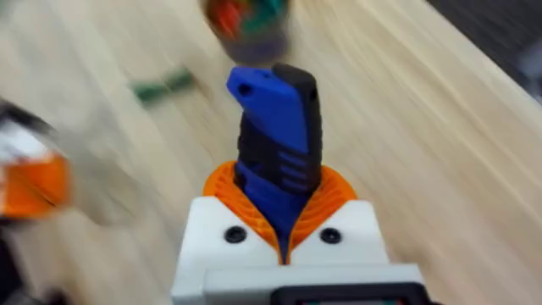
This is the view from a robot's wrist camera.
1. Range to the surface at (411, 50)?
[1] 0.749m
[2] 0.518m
[2]
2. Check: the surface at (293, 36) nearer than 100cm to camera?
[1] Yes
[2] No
[1]
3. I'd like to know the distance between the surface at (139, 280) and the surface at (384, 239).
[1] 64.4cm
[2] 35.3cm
[2]
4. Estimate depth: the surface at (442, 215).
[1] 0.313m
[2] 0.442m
[2]
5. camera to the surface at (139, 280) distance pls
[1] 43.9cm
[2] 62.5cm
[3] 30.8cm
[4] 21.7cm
[1]
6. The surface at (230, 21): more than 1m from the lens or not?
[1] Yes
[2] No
[2]
